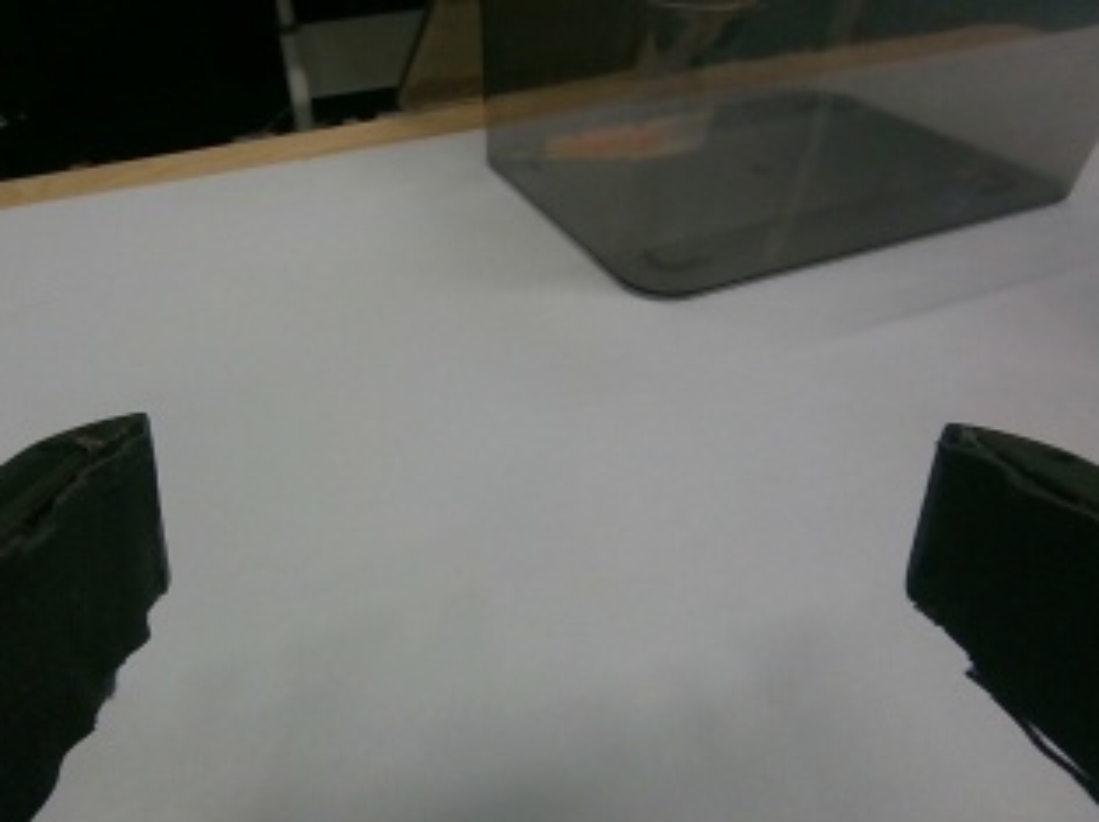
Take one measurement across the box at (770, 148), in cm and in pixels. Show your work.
Real size ≈ 25.5 cm
Edge pixels: (488, 148), (1090, 148)
Size in the image = 1090 - 488 = 602 px
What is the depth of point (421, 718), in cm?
16.2
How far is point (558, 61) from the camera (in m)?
0.287
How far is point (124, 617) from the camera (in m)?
0.078
